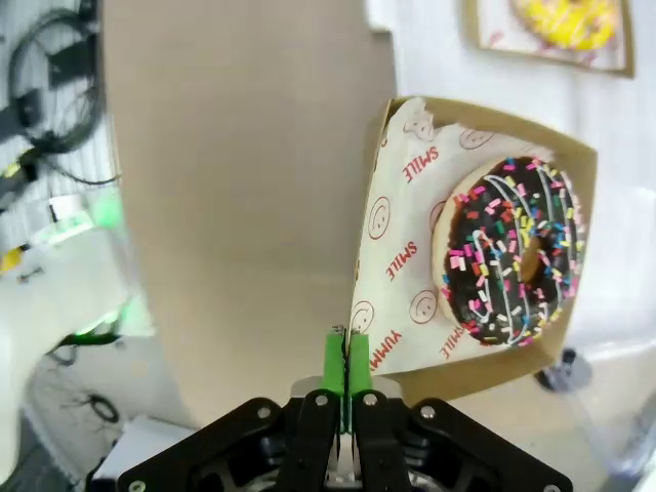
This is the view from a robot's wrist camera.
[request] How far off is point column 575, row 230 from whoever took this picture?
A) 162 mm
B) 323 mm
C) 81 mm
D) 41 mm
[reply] A
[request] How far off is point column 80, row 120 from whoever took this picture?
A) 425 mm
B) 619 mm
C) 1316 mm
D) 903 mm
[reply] A
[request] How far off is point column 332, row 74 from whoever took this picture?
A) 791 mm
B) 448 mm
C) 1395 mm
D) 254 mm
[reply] D
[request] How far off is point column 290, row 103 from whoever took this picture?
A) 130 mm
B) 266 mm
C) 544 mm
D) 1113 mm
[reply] B
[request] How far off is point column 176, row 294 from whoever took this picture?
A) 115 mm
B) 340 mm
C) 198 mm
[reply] B
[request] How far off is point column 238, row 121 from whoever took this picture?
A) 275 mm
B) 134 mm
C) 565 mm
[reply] A
